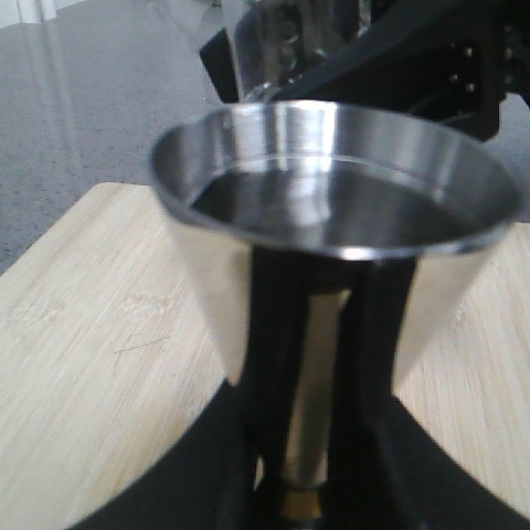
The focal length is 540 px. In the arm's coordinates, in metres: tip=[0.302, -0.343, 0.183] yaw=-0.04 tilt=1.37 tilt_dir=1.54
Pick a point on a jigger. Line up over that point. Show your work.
Jigger: pixel (335, 226)
Spot straight below the gripper: (303, 397)
Offset right in the picture ≈ 0.005 m
Offset up in the picture ≈ -0.004 m
Picture right, in the arm's axes = (cos(yaw), sin(yaw)) = (cos(-0.04), sin(-0.04)) = (0.999, -0.040)
Picture up, in the arm's axes = (-sin(yaw), cos(yaw)) = (0.040, 0.999)
Move = offset right × picture right + offset up × picture up = 0.005 × (0.999, -0.040) + (-0.004) × (0.040, 0.999) = (0.005, -0.004) m
Goal = tip + move = (0.302, -0.343) + (0.005, -0.004) = (0.307, -0.347) m
Distance to move = √(0.005² + (-0.004)²) = 0.006 m
Lined up before the move (within 0.02 m)? 0.006 < 0.02, so yes
